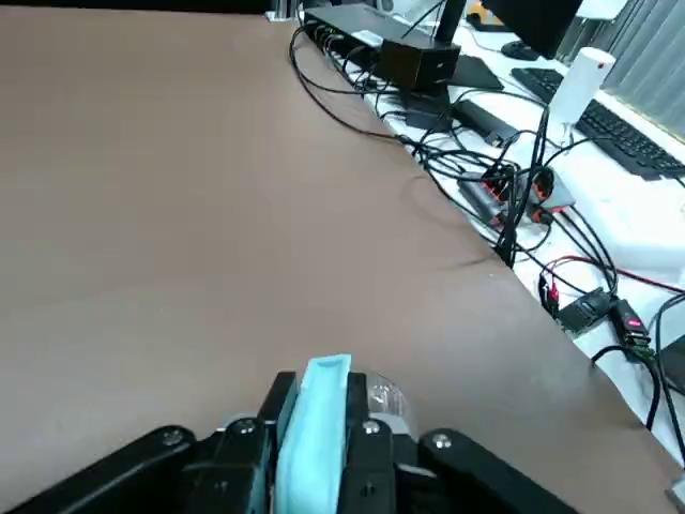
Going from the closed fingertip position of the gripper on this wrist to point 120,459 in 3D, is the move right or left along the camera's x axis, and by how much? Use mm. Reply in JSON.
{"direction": "left", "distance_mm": 44}

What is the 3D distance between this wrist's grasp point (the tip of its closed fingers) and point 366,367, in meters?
0.265

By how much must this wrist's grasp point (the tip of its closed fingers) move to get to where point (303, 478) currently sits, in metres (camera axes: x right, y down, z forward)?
(-0.003, 0.010, -0.040)

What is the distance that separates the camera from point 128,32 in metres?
0.829

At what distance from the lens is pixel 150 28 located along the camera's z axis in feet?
2.827

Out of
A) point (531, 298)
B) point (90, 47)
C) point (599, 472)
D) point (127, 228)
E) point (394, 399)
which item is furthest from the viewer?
point (90, 47)

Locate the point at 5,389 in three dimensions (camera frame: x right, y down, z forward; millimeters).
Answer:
(-280, 104, 341)

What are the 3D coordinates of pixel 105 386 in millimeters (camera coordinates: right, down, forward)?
(-207, 106, 356)

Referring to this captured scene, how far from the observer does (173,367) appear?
37.8 centimetres

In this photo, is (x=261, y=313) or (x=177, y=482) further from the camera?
(x=261, y=313)

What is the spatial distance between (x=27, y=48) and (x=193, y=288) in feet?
2.028

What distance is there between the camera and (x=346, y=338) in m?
0.432

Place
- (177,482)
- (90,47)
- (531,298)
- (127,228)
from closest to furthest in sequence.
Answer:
(177,482) < (127,228) < (531,298) < (90,47)

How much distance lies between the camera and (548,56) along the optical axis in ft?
2.593

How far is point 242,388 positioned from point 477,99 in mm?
816

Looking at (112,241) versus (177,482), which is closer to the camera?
(177,482)

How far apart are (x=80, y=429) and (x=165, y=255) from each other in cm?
19.7

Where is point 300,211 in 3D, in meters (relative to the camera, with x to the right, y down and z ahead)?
(-0.059, -0.069, 0.555)

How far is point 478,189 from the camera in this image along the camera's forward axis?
63.8 cm

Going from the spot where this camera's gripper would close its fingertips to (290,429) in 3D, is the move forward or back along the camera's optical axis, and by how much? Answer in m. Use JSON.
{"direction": "back", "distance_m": 0.026}

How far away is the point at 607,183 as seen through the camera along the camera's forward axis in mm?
736

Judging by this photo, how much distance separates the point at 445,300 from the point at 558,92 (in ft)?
1.789

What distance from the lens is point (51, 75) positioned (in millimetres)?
672

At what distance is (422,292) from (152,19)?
2.811ft

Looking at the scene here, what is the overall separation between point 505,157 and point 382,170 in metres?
0.251

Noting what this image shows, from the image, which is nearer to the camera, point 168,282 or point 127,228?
point 168,282

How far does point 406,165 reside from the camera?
26.59 inches
